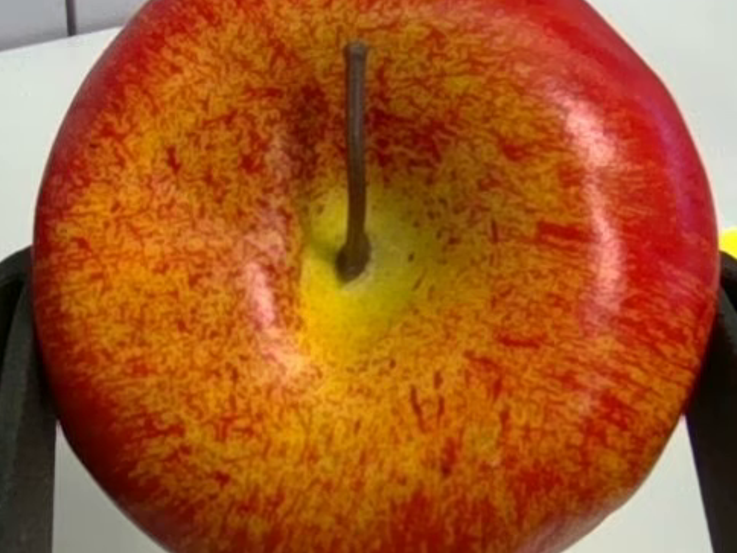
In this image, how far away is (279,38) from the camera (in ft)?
0.323

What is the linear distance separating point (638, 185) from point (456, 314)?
0.069ft

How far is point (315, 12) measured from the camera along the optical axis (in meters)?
0.098

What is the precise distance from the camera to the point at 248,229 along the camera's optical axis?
0.097 m

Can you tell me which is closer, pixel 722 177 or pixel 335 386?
pixel 335 386

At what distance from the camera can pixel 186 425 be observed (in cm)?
9.3

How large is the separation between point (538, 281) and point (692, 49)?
0.418m

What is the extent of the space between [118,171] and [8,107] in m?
0.306

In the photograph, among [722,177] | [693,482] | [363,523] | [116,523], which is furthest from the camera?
[722,177]

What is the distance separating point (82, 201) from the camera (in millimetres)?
97

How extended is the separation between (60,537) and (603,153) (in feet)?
0.686

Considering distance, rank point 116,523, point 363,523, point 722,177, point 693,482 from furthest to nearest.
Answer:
1. point 722,177
2. point 693,482
3. point 116,523
4. point 363,523

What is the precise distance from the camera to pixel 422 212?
0.098 metres

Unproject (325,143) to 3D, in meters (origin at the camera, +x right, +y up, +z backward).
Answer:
(-0.005, 0.013, -0.099)

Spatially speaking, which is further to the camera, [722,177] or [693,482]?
[722,177]

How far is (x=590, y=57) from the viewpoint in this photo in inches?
3.87

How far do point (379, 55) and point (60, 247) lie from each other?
3.7 centimetres

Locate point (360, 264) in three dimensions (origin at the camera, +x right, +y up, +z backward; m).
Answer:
(-0.001, 0.001, -0.099)

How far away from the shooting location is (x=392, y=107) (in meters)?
0.098

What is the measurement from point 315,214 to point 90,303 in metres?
0.024

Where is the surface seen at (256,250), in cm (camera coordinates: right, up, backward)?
(-1.1, 0.3, -9.7)

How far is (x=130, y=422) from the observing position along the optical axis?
9.4 centimetres

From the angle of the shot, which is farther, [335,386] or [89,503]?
[89,503]
